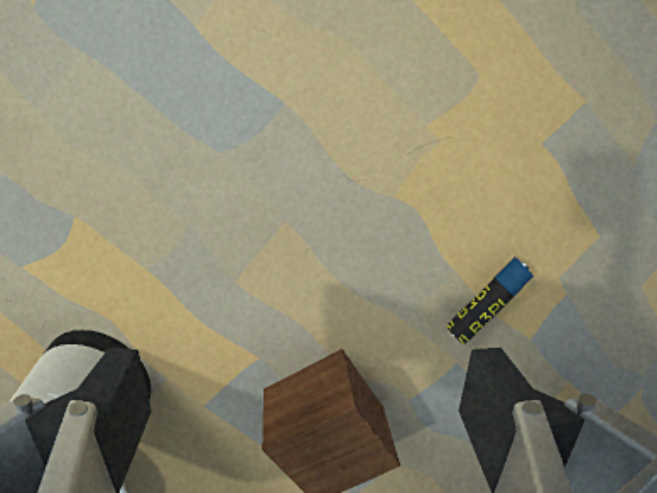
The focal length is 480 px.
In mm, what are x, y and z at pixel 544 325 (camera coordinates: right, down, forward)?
(123, 45, 254)

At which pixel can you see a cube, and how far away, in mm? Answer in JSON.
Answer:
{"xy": [326, 427], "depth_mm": 202}

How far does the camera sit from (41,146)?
19.2 centimetres

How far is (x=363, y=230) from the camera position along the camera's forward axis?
222 mm

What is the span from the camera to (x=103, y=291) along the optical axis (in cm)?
22.0

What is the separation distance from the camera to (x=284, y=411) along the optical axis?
0.22 metres

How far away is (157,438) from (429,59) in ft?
0.82

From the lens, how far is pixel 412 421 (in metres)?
0.27

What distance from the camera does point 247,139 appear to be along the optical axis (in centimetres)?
20.2

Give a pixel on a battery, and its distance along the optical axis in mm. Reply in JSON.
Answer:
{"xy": [490, 301], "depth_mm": 228}

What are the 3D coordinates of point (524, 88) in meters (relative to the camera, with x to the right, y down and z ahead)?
(0.093, -0.073, 0.205)

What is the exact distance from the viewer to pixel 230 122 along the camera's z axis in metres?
0.20

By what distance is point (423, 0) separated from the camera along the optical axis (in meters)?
0.19

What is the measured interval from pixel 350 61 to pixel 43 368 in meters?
0.20
